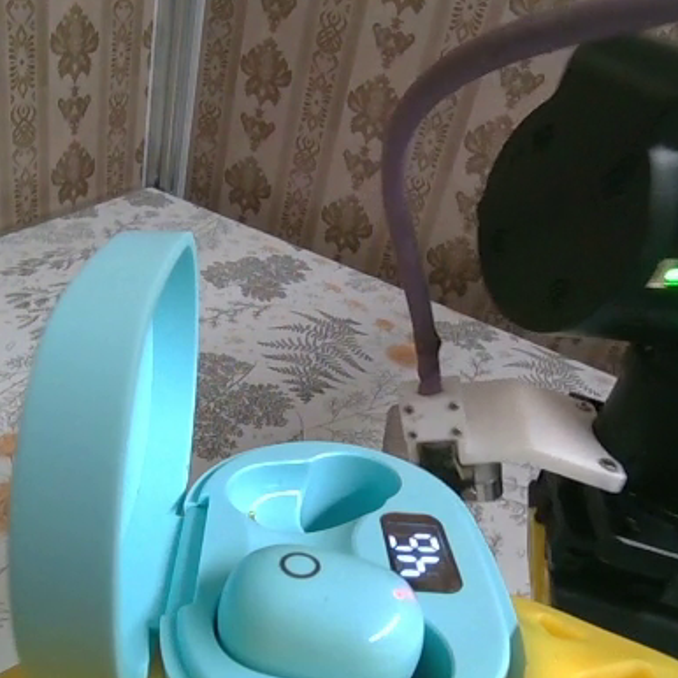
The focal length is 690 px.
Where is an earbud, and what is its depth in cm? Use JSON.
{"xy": [325, 617], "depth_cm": 6.6}
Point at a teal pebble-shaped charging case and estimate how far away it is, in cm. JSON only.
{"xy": [95, 612], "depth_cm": 5.9}
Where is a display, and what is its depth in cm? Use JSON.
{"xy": [415, 538], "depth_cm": 8.8}
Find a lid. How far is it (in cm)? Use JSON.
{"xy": [106, 427], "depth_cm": 5.9}
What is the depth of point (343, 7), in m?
0.722
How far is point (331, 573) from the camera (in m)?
0.070
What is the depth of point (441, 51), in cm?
68.5
